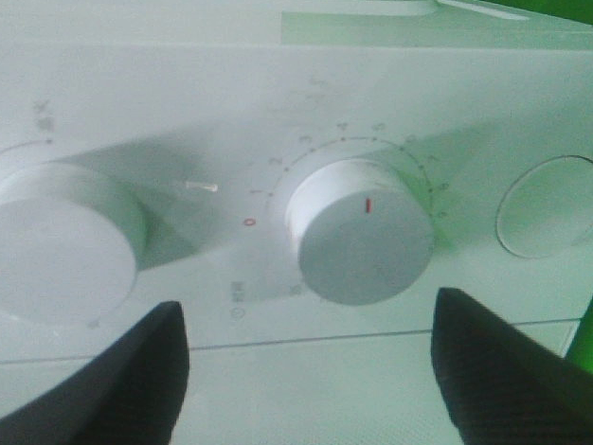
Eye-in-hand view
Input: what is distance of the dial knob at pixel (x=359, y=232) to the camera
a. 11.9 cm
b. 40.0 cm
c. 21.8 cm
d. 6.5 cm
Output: a
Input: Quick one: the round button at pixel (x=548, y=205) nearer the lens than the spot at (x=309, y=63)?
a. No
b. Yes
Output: a
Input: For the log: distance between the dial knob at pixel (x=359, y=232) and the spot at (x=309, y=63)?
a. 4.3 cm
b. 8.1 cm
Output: a
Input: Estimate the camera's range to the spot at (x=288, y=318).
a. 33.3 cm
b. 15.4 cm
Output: b
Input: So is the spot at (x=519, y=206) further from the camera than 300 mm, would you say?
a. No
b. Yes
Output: a
